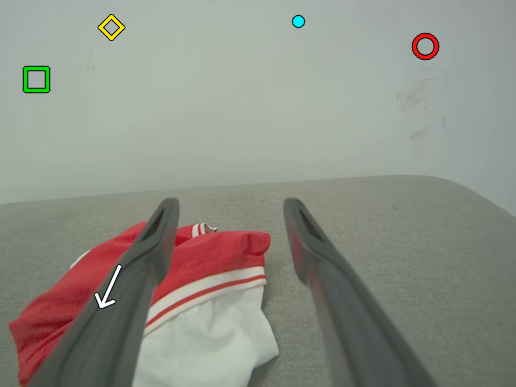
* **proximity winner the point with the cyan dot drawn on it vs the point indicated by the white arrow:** point indicated by the white arrow
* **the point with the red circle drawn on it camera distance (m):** 0.562
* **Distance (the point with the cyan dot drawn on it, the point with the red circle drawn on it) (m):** 0.267
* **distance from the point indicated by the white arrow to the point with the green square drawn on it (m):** 0.784
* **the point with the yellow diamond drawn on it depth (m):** 0.531
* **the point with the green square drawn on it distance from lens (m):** 0.569
